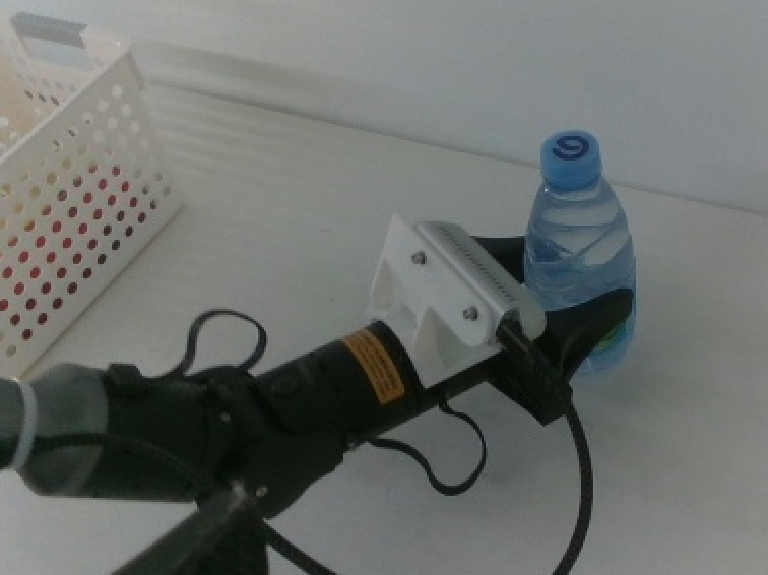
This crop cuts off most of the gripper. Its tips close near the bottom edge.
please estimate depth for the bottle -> 49.2 centimetres
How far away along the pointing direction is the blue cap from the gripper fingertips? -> 35.7 centimetres
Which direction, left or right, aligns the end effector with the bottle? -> Right
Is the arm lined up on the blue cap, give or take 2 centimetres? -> No
